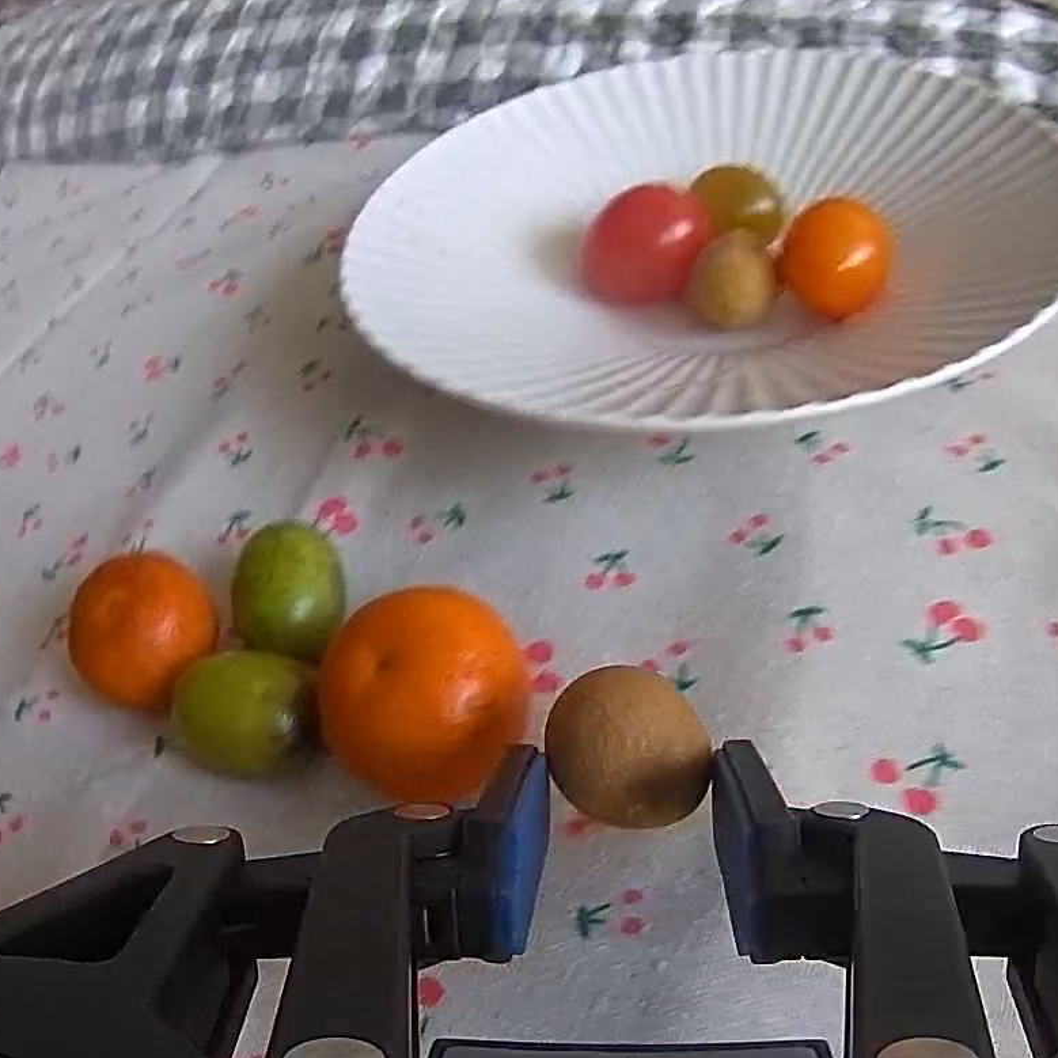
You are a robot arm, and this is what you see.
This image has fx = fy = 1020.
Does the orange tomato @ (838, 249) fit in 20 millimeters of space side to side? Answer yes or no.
No
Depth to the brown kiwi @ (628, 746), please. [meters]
0.137 meters
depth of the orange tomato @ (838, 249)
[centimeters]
26.0 centimeters
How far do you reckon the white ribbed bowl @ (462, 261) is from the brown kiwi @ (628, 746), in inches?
7.9 inches
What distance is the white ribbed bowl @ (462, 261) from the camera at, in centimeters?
29.6 centimeters
